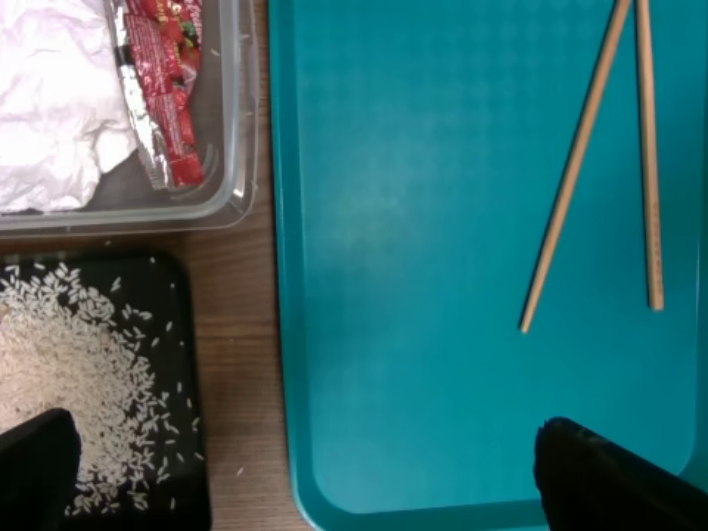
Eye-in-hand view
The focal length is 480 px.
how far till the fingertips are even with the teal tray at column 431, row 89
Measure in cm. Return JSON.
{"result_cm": 25.3}
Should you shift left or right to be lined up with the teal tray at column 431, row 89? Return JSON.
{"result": "right"}
